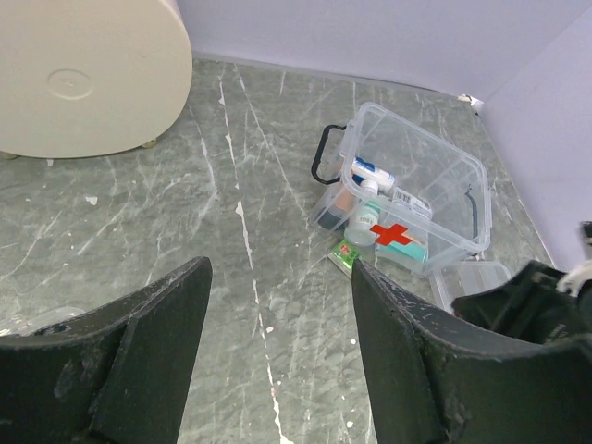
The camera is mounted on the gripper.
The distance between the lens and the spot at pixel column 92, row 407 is 7 centimetres.
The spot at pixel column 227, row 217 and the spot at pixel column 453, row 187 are 36 centimetres apart.
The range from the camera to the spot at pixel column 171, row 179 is 48 centimetres.
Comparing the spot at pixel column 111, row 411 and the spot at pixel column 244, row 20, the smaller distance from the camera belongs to the spot at pixel column 111, row 411.
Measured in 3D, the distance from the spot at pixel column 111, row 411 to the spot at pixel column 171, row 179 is 43 centimetres.
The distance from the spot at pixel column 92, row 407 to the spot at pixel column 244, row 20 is 62 centimetres.
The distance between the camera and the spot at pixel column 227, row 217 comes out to 48 centimetres.
